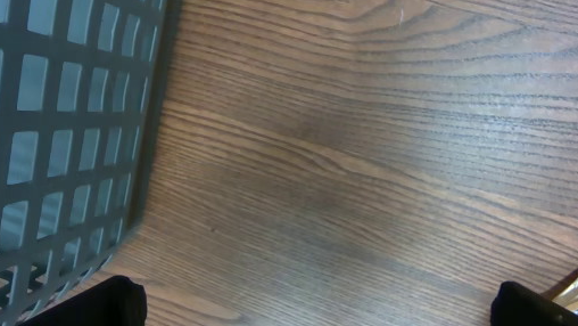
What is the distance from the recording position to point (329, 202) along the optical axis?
29.6 centimetres

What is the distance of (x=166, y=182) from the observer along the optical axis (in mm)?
333

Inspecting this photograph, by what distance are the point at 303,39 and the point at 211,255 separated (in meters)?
0.199

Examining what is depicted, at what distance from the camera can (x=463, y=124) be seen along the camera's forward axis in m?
0.264

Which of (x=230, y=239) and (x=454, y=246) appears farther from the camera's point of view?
(x=230, y=239)

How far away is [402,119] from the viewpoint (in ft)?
0.902

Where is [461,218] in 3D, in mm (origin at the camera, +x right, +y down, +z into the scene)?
(131, 42, 270)

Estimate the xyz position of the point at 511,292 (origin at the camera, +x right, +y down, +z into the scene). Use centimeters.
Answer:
(5.4, 3.1, 8.4)

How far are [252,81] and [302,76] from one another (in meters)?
0.042

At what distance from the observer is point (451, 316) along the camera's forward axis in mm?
279

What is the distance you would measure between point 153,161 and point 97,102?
110mm

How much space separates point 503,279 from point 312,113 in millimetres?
194

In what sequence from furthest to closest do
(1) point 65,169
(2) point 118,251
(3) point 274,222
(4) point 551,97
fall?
1. (2) point 118,251
2. (3) point 274,222
3. (4) point 551,97
4. (1) point 65,169

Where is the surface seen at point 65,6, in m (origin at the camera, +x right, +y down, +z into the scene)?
(-0.109, -0.077, 0.189)

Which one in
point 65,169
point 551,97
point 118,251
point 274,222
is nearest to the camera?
point 65,169

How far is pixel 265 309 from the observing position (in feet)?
1.050

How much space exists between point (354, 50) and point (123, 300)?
24.0cm

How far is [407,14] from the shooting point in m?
0.267

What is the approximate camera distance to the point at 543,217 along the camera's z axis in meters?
0.255

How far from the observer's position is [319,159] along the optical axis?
0.967ft

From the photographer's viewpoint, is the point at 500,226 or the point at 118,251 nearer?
the point at 500,226

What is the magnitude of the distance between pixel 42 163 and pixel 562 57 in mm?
330
